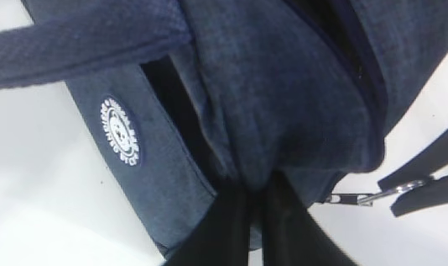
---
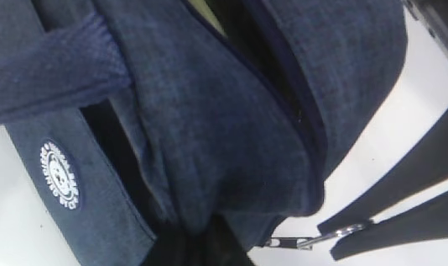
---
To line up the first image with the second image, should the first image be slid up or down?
down

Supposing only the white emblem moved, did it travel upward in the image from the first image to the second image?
no

